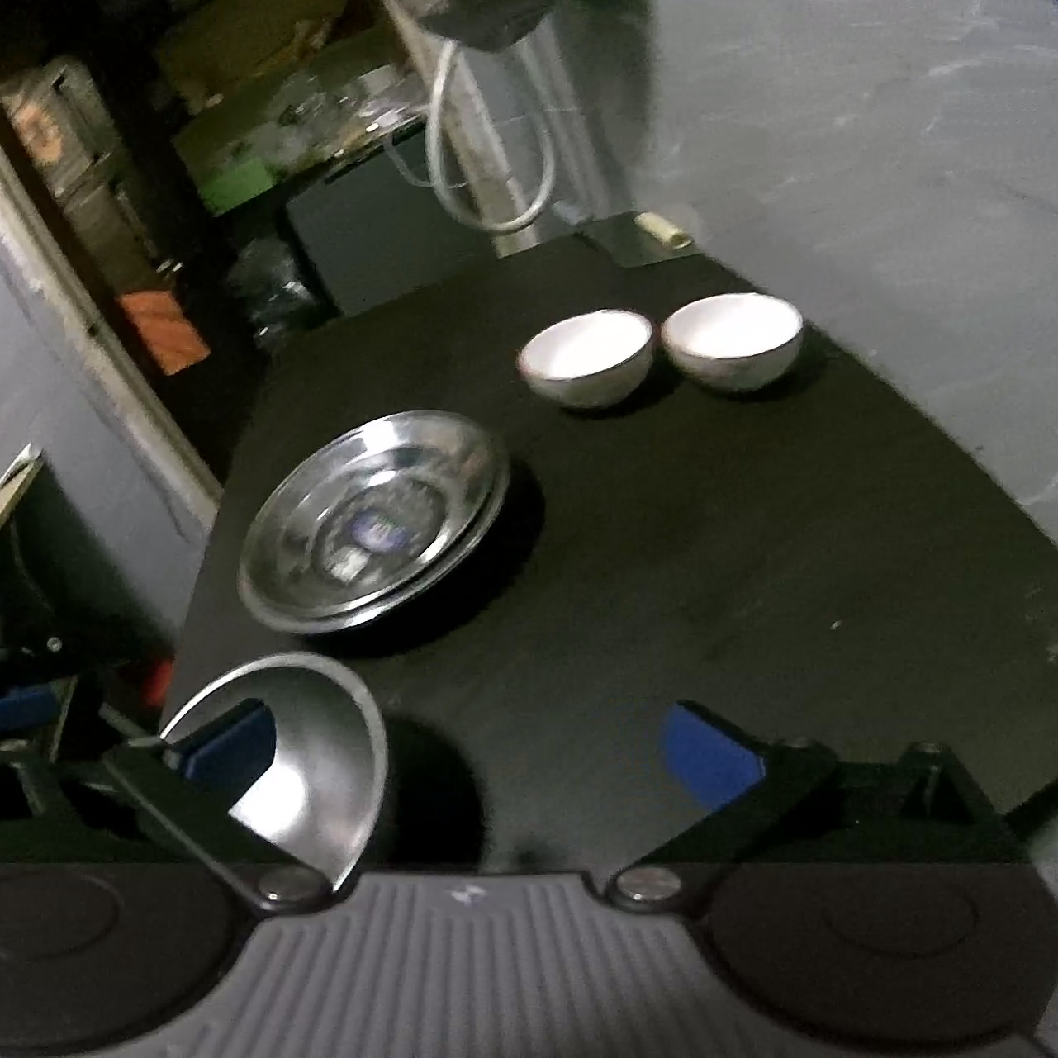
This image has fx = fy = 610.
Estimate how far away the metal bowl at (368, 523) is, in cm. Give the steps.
True size ≈ 16.9 cm
Opposite edges: (243, 599), (498, 441)
Apparent size = √((498 − 243)² + (599 − 441)²) = 300 px
Depth = focal length × true size / apparent size = 610 × 16.9 / 300 = 34.4 cm
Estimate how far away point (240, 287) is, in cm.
170.6
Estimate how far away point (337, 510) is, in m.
0.38
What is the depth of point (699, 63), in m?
0.31
